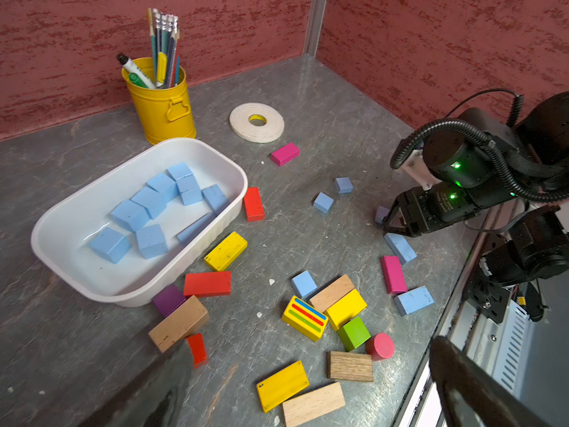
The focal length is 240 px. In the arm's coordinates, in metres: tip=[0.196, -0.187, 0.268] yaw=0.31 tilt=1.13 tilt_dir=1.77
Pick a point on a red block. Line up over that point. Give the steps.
Red block: at (209, 284)
Spot straight below the gripper: (267, 388)
Gap right in the image: about -0.092 m
Gap up in the image: about 0.113 m
Image right, in the arm's axes = (cos(yaw), sin(yaw)) = (cos(0.31), sin(0.31)) = (0.952, 0.305)
Image up, in the arm's axes = (-sin(yaw), cos(yaw)) = (-0.305, 0.952)
Move = gap right * image right + gap up * image up = -0.092 * (0.952, 0.305) + 0.113 * (-0.305, 0.952) = (-0.122, 0.080) m
Goal = tip + move = (0.196, -0.187) + (-0.122, 0.080) = (0.074, -0.107) m
Length of the move = sqrt((-0.122)^2 + 0.080^2) = 0.146 m
Lined up already (within 0.02 m)? 0.146 >= 0.02, so no
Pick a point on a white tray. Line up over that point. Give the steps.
White tray: at (126, 284)
Spot straight below the gripper: (267, 388)
Gap right in the image: about -0.199 m
Gap up in the image: about 0.109 m
Image right, in the arm's axes = (cos(yaw), sin(yaw)) = (cos(0.31), sin(0.31)) = (0.952, 0.305)
Image up, in the arm's axes = (-sin(yaw), cos(yaw)) = (-0.305, 0.952)
Move = gap right * image right + gap up * image up = -0.199 * (0.952, 0.305) + 0.109 * (-0.305, 0.952) = (-0.223, 0.043) m
Goal = tip + move = (0.196, -0.187) + (-0.223, 0.043) = (-0.027, -0.144) m
Length of the move = sqrt((-0.223)^2 + 0.043^2) = 0.227 m
Lined up already (within 0.02 m)? 0.227 >= 0.02, so no
